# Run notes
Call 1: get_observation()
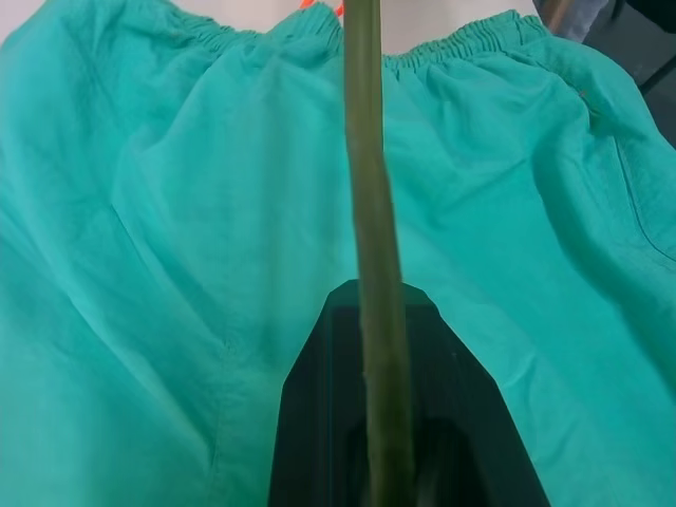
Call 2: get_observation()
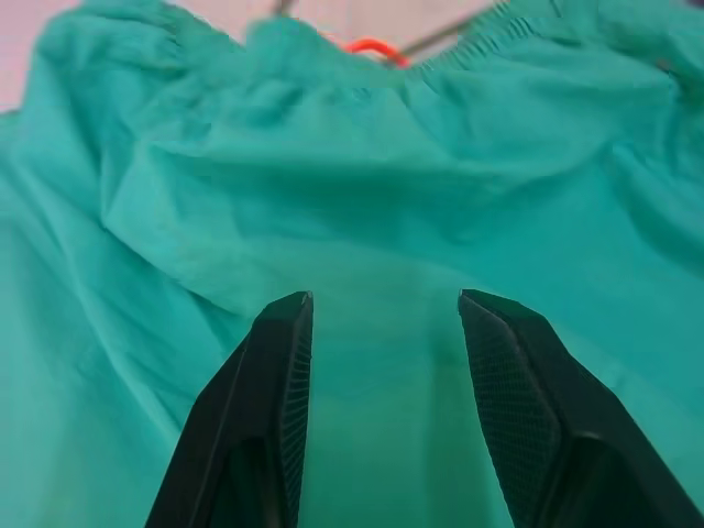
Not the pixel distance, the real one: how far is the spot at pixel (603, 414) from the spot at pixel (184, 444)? 60 millimeters
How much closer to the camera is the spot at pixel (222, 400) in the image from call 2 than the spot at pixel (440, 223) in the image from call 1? 115 millimeters
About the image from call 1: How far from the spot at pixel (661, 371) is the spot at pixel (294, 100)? 176 millimeters
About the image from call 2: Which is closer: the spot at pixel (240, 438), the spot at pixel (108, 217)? the spot at pixel (240, 438)
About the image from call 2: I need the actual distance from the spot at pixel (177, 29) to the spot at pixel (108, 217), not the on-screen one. 83 millimeters
